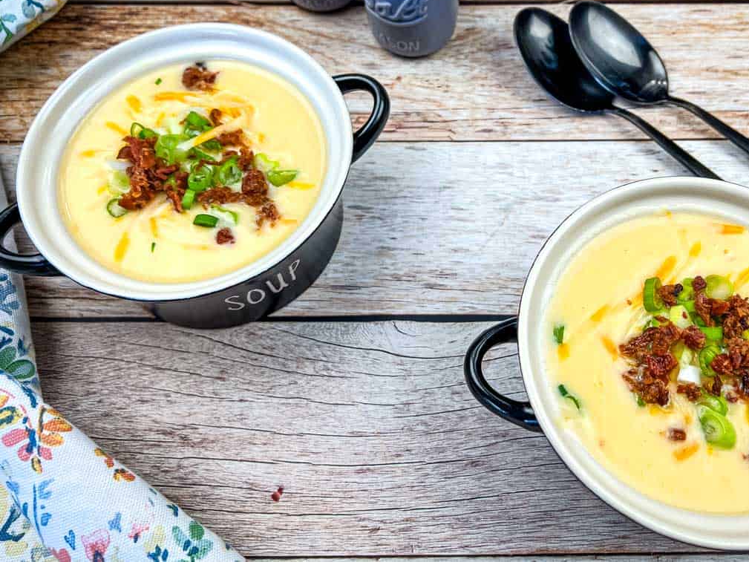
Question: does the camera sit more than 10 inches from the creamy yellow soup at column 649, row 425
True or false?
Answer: true

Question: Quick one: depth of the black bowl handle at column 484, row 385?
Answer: approx. 15.9 inches

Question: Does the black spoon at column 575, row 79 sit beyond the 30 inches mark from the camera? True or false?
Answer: false

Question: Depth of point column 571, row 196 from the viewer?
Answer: approx. 19.7 inches

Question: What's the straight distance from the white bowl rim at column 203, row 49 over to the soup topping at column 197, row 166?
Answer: approx. 2.2 inches

